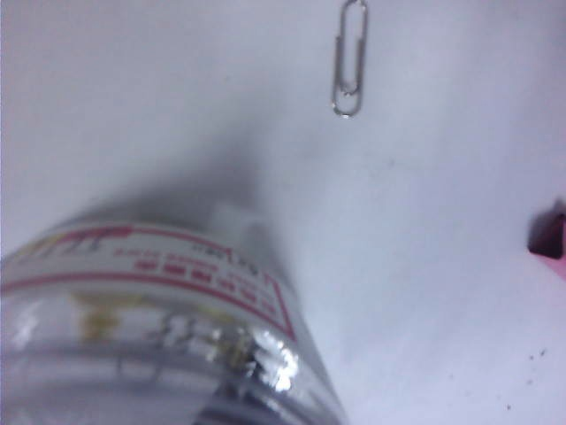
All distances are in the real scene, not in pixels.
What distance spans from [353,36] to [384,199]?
0.045 meters

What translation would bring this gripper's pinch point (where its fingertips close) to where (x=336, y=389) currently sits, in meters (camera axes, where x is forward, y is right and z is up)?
(0.039, 0.025, -0.022)

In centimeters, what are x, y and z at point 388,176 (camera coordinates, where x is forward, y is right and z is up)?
(11.7, 2.9, 1.0)

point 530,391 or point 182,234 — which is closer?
point 182,234

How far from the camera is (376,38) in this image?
10.5 centimetres

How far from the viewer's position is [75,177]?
0.336 ft

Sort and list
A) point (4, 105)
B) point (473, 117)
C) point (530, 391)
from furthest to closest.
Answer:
point (530, 391) > point (473, 117) > point (4, 105)

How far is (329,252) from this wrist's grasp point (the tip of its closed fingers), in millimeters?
41

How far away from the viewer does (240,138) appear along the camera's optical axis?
0.106m

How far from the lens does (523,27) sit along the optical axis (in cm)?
11.1

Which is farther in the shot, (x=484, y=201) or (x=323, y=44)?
(x=484, y=201)

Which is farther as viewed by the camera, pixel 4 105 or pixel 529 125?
pixel 529 125

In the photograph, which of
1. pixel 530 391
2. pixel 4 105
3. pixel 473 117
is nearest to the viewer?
pixel 4 105

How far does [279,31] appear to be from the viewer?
10.1 cm

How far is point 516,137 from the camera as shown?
12.0cm

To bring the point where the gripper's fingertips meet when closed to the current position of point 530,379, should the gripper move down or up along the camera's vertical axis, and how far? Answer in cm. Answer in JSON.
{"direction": "down", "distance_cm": 2.5}

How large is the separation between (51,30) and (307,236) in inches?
3.21

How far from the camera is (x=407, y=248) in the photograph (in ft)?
0.409

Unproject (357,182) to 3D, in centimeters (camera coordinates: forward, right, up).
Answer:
(11.6, 2.0, 0.8)

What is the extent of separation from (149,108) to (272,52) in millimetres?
34

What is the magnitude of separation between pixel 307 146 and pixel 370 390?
0.087 meters

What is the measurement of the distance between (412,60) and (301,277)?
6.8 cm

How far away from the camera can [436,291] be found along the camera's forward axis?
0.131 m

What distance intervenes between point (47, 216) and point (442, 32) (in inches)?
4.49

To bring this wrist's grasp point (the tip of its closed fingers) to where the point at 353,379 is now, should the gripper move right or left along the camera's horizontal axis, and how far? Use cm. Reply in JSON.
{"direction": "right", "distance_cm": 3.1}

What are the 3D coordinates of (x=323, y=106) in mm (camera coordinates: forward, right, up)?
(108, 9, 28)

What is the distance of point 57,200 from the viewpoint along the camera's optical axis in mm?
103
